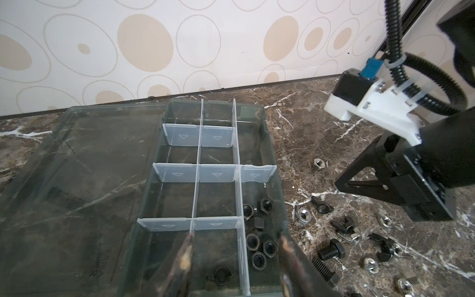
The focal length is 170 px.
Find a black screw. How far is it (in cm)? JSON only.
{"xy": [335, 250], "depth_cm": 24.1}
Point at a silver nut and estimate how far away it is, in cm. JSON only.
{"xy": [370, 264], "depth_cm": 24.5}
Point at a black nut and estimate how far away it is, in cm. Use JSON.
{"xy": [266, 203], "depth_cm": 27.4}
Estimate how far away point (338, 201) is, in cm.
30.5
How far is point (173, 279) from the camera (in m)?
0.070
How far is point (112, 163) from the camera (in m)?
0.293
